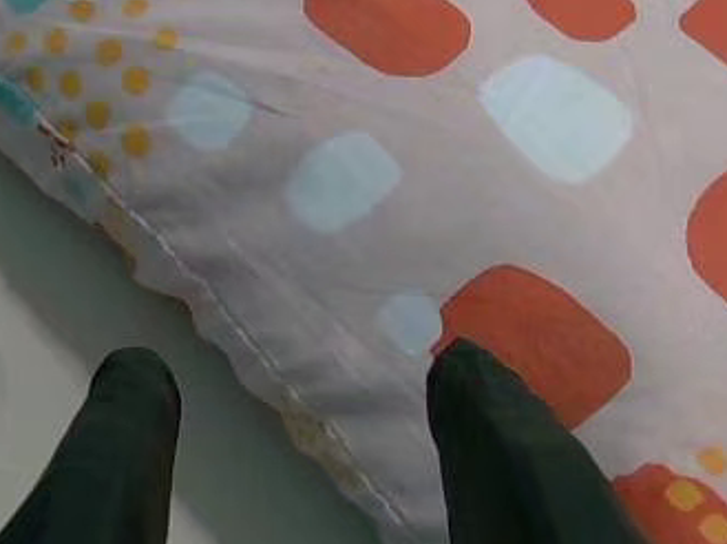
Prompt: Measure how much further back the surface at x=317, y=47 is relative to the surface at x=76, y=436.
Response: By about 280 millimetres.

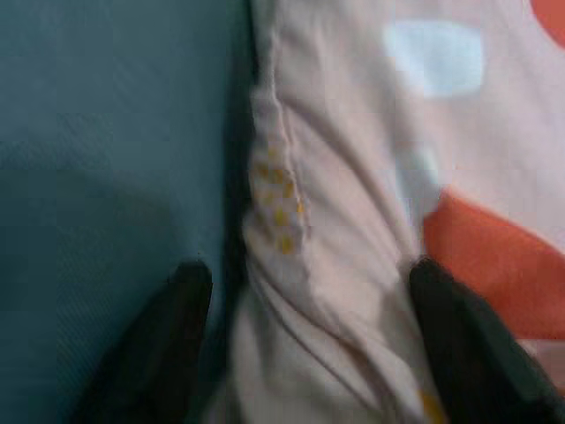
Prompt: Measure how much further back the surface at x=279, y=209 is relative to the surface at x=42, y=322.
Response: By about 27 millimetres.

